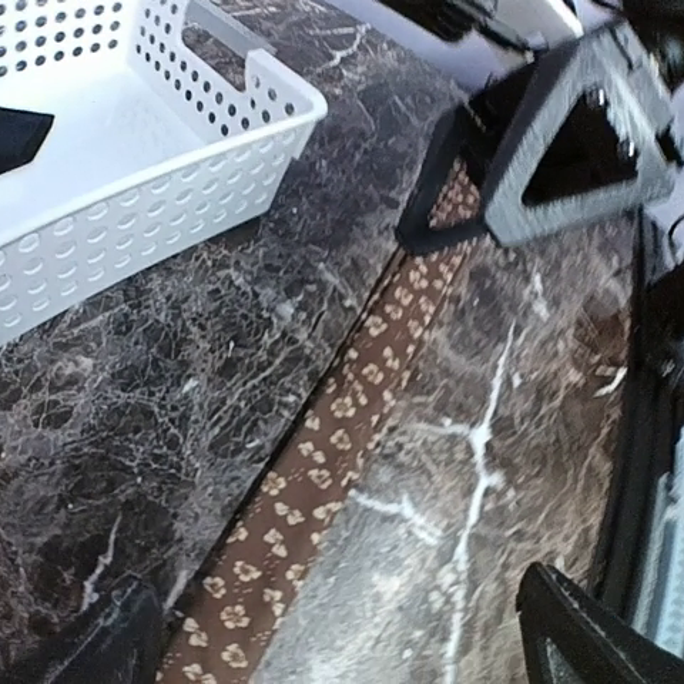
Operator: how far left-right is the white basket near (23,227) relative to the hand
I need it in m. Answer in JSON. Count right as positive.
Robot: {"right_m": -0.107}
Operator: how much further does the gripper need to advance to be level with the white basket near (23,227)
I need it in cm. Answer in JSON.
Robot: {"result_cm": 8.1}
